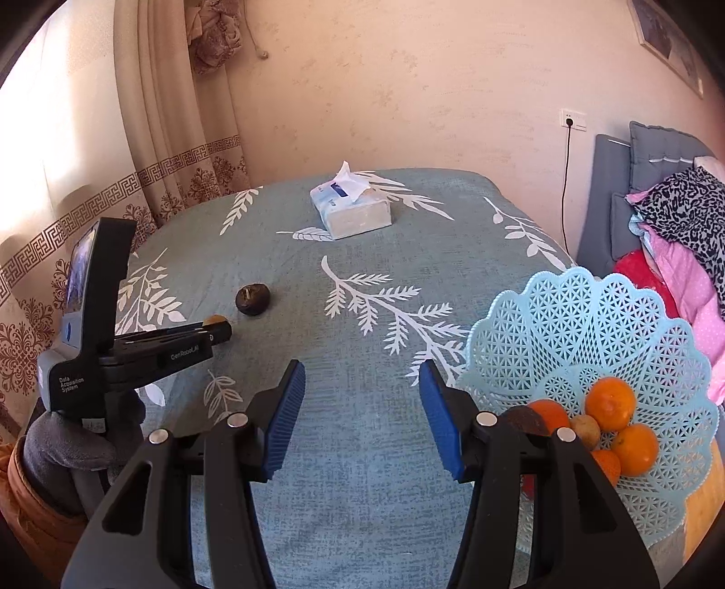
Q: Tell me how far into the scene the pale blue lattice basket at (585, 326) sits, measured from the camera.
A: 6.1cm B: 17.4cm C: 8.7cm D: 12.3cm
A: B
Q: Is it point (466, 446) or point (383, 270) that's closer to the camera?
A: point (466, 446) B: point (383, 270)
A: A
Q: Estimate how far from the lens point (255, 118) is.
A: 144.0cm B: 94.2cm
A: B
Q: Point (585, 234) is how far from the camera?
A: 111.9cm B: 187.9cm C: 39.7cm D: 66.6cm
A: A
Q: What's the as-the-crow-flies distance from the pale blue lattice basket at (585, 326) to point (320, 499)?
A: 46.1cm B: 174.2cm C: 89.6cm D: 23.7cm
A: D
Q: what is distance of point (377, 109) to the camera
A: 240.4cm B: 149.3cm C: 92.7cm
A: C
